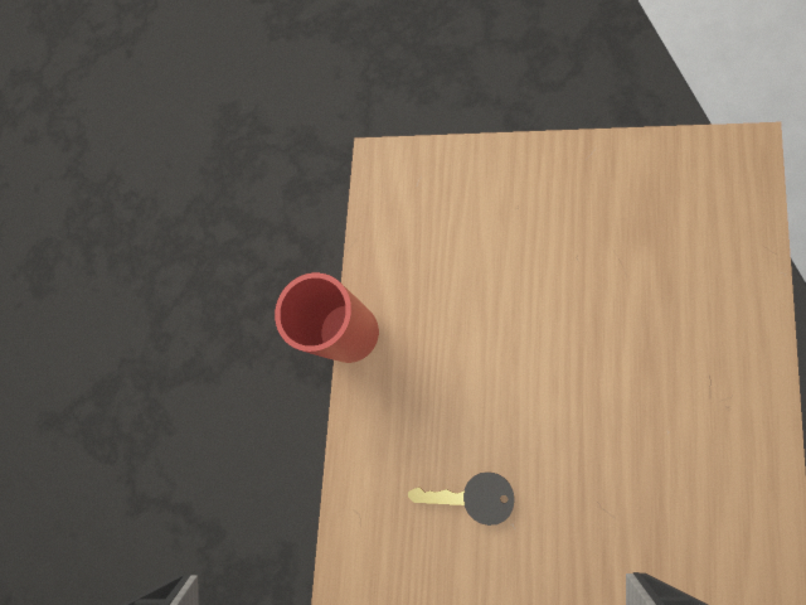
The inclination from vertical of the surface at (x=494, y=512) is 90°.
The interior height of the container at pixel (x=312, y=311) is 55 millimeters.
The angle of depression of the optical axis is 73°.
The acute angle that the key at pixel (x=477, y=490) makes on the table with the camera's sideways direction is 7°.
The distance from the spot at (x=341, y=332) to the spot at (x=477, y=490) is 109 millimeters.
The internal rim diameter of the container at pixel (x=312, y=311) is 33 millimeters.
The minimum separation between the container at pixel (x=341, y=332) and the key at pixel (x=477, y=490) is 75 millimeters.
